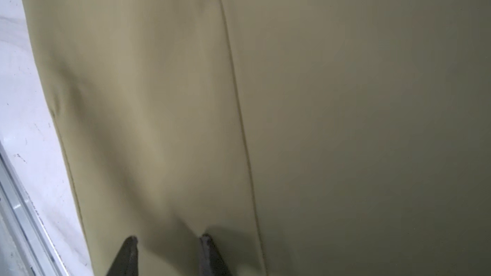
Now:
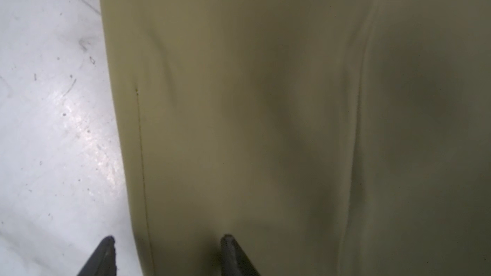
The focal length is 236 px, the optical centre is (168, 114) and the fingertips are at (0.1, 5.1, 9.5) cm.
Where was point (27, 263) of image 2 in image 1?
[73, 251]
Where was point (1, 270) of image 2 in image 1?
[65, 254]
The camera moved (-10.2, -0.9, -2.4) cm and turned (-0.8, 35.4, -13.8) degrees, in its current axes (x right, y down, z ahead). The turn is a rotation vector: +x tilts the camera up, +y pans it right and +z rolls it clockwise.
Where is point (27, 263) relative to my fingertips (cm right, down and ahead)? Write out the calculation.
In image 1: (73, 251)
Lens distortion: small
With the camera's turn undone = (73, 251) rotated by (0.8, -35.4, 13.8) degrees = (-270, 282)
Disparity in x = -270 − 27 = -297 px
Pixels from centre = -270 − 168 = -438 px
Depth = (focal length × move right − pixels from centre × move ahead) / disparity = (236 × (-10.2) − (-438) × (-2.4)) / (-297) = (-2407.2 − 1051.2) / (-297) = -3458.4 / (-297) = 11.6 cm
Right of the camera ≈ -6.9 cm
Down from the camera ≈ 6.9 cm
Offset = (right, down, depth) − fingertips = (-6.9, 6.9, 11.6) − (0.1, 5.1, 9.5) = (-7.0, 1.8, 2.1) cm
Would the fingertips close on that exact spot? no
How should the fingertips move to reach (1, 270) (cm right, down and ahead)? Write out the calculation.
In image 1: (65, 254)
Lens distortion: small
With the camera's turn undone = (65, 254) rotated by (0.8, -35.4, 13.8) degrees = (-300, 290)
Disparity in x = -300 − 1 = -301 px
Pixels from centre = -300 − 168 = -468 px
Depth = (focal length × move right − pixels from centre × move ahead) / disparity = (236 × (-10.2) − (-468) × (-2.4)) / (-301) = (-2407.2 − 1123.2) / (-301) = -3530.4 / (-301) = 11.7 cm
Right of the camera ≈ -8.3 cm
Down from the camera ≈ 7.2 cm
Offset = (right, down, depth) − fingertips = (-8.3, 7.2, 11.7) − (0.1, 5.1, 9.5) = (-8.4, 2.1, 2.2) cm
Would the fingertips close on that exact spot? no
